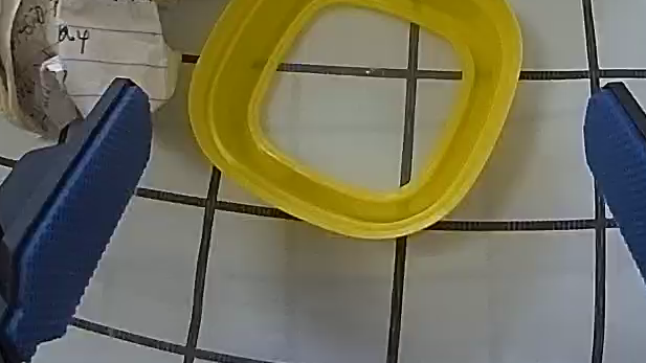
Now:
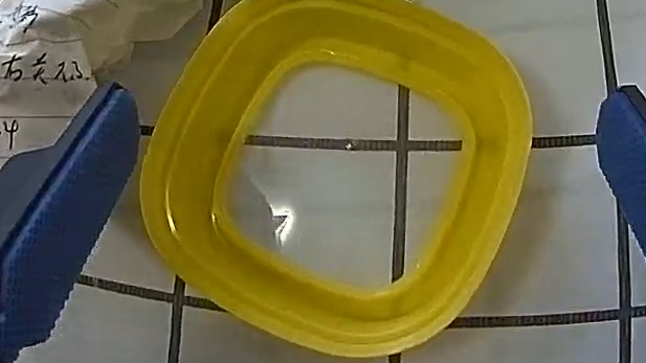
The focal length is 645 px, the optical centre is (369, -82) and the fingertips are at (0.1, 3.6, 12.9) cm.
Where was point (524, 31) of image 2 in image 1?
out of view
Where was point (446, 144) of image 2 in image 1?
[449, 74]
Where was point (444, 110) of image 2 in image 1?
[449, 45]
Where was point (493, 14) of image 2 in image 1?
out of view
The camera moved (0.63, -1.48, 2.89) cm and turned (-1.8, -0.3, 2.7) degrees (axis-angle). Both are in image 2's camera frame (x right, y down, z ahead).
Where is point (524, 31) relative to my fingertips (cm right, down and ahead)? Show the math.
Same point in image 1: out of view, so can't triangulate
Depth ≈ 14.3 cm
Right of the camera = (x − centre x) × depth / focal length = (524 − 369) × 14.3 / 645 = 3.4 cm
Down from the camera = (y − centre y) × depth / focal length = (31 − (-82)) × 14.3 / 645 = 2.5 cm
From the fingertips = (right, down, depth) − fingertips = (3.4, 2.5, 14.3) − (0.1, 3.6, 12.9) = (3.3, -1.1, 1.4) cm
Between the fingers? no
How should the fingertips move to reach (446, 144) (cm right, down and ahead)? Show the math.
Same point in image 1: (449, 74)
Lens distortion: small
Corrected for the turn = (449, 74) rotated by (1.8, 0.3, -2.7) degrees = (459, 49)
Disparity in y = 49 − 144 = -95 px
Pixels from centre = 49 − (-82) = 131 px
Depth = (focal length × move down − pixels from centre × move ahead) / disparity = (645 × (-1.48) − 131 × 2.89) / (-95) = (-954.6 − 378.59) / (-95) = -1333.19 / (-95) = 14.0 cm
Right of the camera ≈ 1.8 cm
Down from the camera ≈ 5.2 cm
From the fingertips = (right, down, depth) − fingertips = (1.8, 5.2, 14.0) − (0.1, 3.6, 12.9) = (1.7, 1.6, 1.1) cm
Between the fingers? maybe
